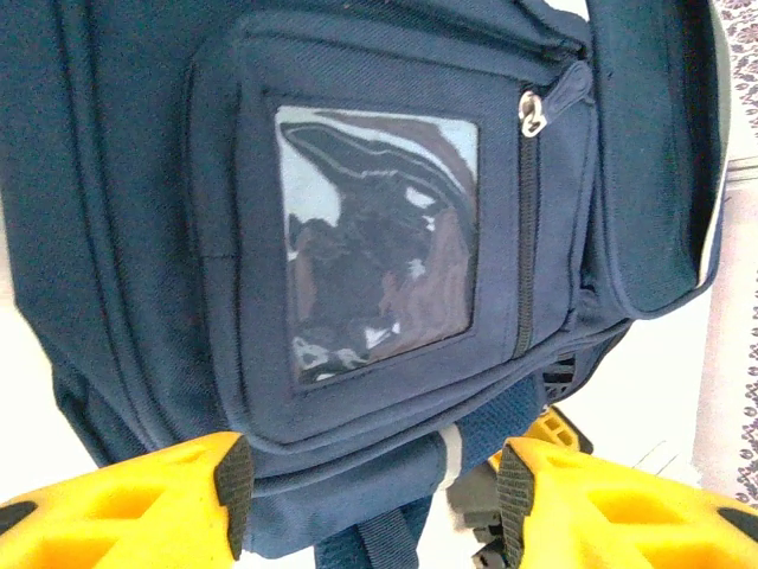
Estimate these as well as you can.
**To grab the zipper near (538, 112), should the gripper move toward the left or right side of the image?**
right

**Suppose two copies of the zipper near (538, 112) slid sideways at the same speed in opposite directions. Which way, right or left, is the one that exits the photo last going?**
left

